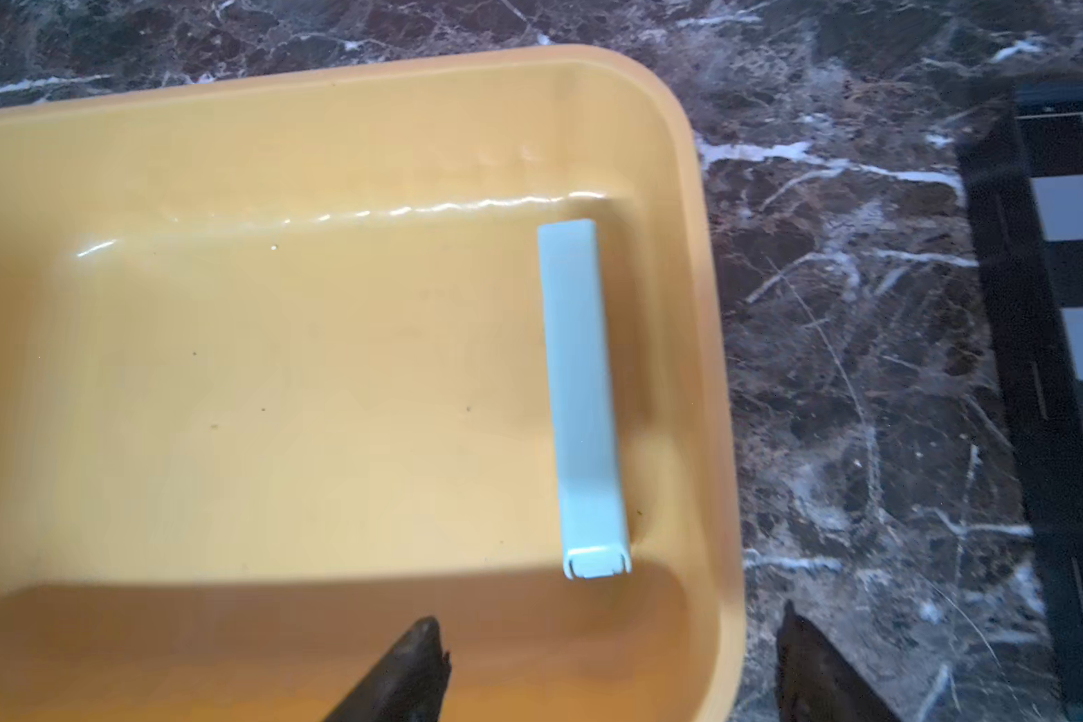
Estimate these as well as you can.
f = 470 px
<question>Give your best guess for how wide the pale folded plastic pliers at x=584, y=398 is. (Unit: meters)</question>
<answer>0.026 meters</answer>
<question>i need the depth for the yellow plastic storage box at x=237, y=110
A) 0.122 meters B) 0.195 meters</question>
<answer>B)</answer>
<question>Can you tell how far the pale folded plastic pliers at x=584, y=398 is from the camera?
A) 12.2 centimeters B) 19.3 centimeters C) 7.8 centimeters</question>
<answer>B)</answer>
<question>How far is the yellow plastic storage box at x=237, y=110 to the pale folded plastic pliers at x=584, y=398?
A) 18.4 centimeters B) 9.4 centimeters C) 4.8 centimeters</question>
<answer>A)</answer>
